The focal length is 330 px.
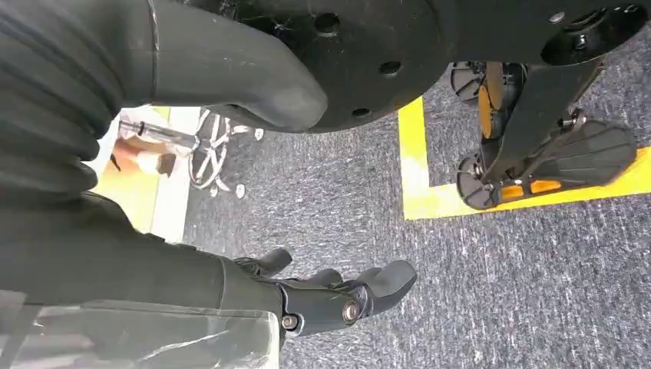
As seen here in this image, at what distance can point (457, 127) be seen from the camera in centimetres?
62.8

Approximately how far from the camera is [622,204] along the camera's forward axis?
1.443 ft

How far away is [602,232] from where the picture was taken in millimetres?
450

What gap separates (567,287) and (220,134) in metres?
1.107

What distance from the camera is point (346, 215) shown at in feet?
2.575

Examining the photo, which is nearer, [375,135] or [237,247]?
[375,135]

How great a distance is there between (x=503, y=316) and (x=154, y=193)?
128.7cm

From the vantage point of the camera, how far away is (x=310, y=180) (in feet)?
2.955

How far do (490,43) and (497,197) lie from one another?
403 mm

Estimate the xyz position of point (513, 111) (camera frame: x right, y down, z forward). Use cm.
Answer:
(16.4, -6.6, 28.9)

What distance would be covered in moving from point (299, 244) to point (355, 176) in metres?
0.244

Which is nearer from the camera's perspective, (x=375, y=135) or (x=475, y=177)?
(x=475, y=177)

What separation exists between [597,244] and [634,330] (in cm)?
11.0

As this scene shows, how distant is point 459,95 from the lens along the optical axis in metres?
0.622

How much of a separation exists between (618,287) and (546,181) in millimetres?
161

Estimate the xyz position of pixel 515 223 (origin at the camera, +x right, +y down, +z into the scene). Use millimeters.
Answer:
(303, 58, 528)

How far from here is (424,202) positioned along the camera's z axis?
0.647 m

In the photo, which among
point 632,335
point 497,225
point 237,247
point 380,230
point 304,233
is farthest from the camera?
point 237,247

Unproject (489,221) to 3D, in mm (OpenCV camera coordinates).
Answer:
(275, 57, 557)

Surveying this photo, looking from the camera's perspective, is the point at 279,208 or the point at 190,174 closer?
the point at 279,208

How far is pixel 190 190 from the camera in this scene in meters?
1.374

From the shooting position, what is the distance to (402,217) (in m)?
0.677

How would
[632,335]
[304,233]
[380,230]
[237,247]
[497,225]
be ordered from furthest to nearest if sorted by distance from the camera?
[237,247] > [304,233] > [380,230] > [497,225] > [632,335]
